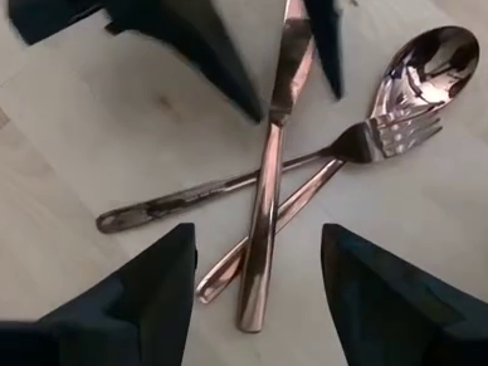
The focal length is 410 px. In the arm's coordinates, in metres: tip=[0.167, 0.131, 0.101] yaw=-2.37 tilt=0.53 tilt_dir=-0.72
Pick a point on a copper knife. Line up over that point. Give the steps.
Copper knife: pixel (273, 127)
Where the gripper would land: (250, 235)
Error right in the image ≈ 0.014 m
Error up in the image ≈ 0.060 m
Image right, in the arm's axes = (cos(yaw), sin(yaw)) = (cos(-2.37), sin(-2.37)) = (-0.717, -0.697)
Image up, in the arm's axes = (-sin(yaw), cos(yaw)) = (0.697, -0.717)
Move = error right * image right + error up * image up = 0.014 * (-0.717, -0.697) + 0.060 * (0.697, -0.717) = (0.032, -0.053) m
Target = tip + move = (0.167, 0.131) + (0.032, -0.053) = (0.199, 0.078) m
Distance to move = sqrt(0.032^2 + (-0.053)^2) = 0.062 m
Already lined up (within 0.02 m)? 0.062 >= 0.02, so no
